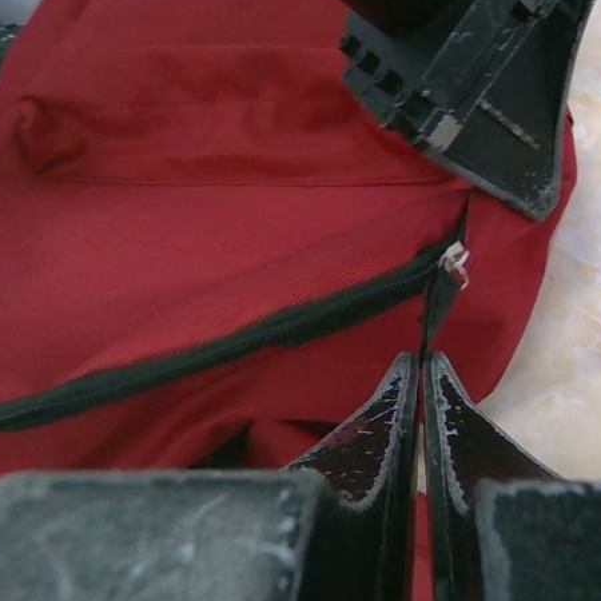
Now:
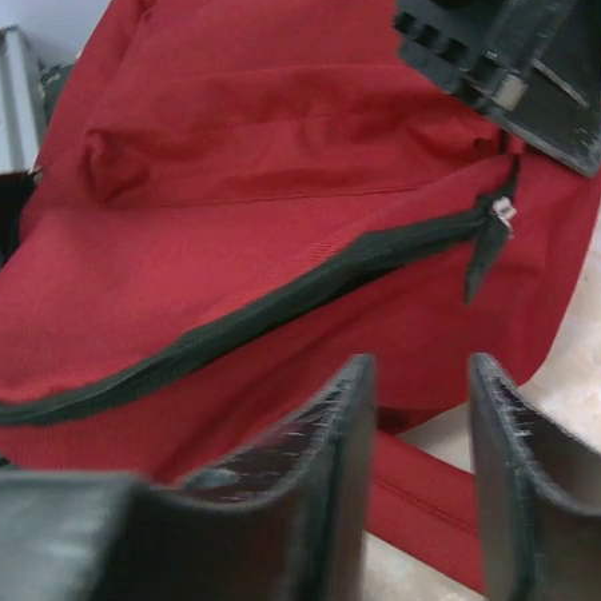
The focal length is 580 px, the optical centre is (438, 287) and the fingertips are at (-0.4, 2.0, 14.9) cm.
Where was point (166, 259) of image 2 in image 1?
[94, 239]
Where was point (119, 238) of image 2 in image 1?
[46, 215]
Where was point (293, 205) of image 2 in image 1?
[236, 192]
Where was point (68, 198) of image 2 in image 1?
out of view
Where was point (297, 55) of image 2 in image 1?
[251, 32]
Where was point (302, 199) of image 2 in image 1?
[246, 187]
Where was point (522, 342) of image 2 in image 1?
[484, 352]
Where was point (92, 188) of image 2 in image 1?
[25, 158]
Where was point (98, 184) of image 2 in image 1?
[30, 155]
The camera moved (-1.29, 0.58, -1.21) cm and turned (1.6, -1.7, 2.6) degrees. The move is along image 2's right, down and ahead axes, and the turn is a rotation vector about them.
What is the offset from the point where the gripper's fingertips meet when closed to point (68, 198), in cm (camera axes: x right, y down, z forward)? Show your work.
Same point in image 1: out of view, so can't triangulate
Depth by eye ~ 30.6 cm
Right of the camera ~ -19.8 cm
Down from the camera ~ -4.7 cm
From the fingertips = (right, down, depth) - fingertips = (-19.8, -4.7, 30.6) - (-0.4, 2.0, 14.9) = (-19.4, -6.7, 15.7) cm
If I closed now, would that point be between the fingertips? no
